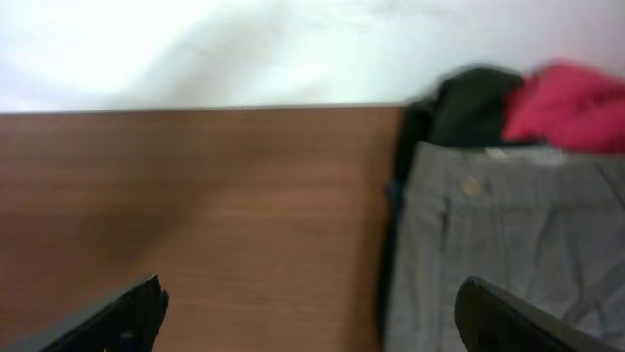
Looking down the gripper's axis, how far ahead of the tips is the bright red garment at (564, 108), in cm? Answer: approx. 24.4 cm
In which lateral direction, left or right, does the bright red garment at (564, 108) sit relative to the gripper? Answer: right
